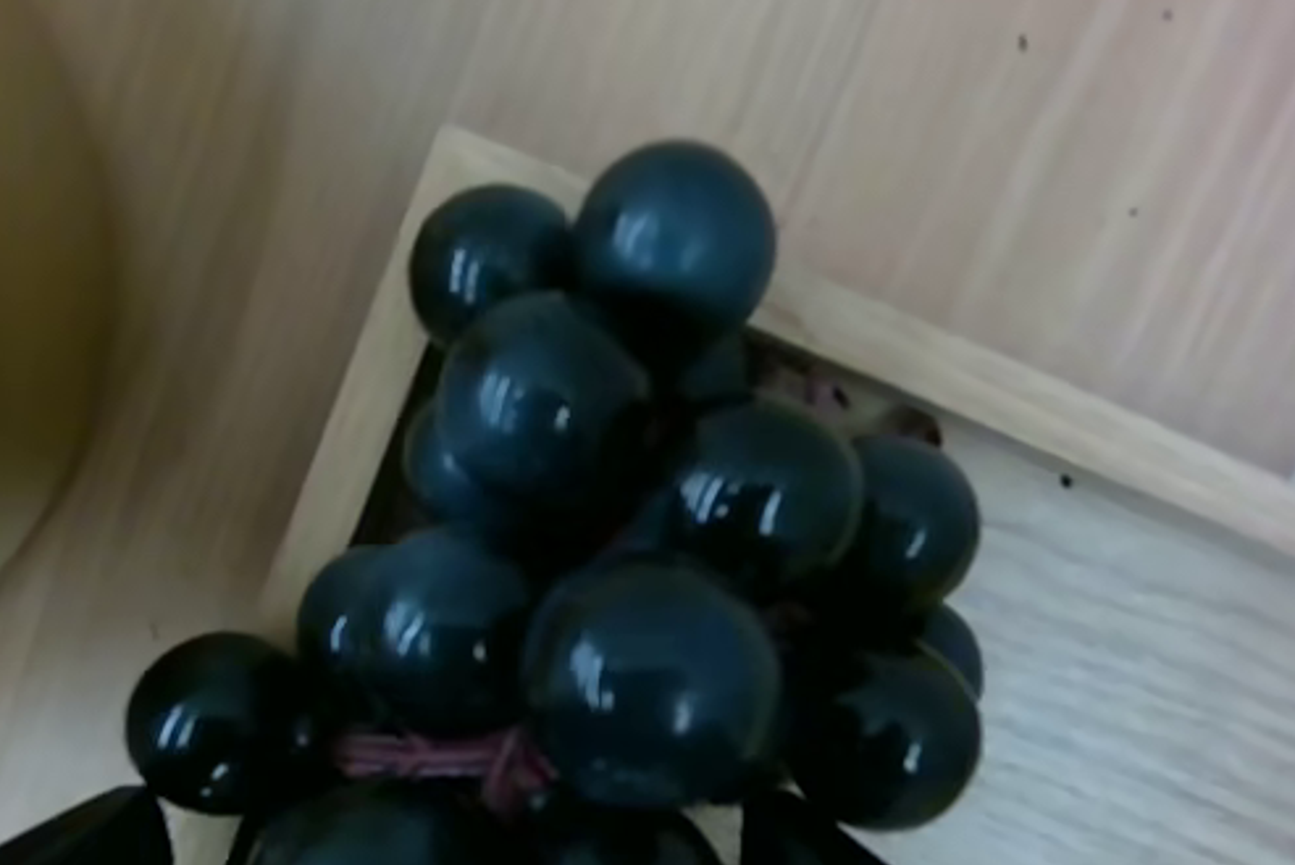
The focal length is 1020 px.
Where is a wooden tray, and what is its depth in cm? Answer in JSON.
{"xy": [1175, 826], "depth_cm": 14.4}
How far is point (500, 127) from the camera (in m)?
0.146
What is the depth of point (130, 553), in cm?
15.7
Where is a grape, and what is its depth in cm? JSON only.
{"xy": [497, 243], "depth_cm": 11.0}
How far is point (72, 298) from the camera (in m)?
0.139
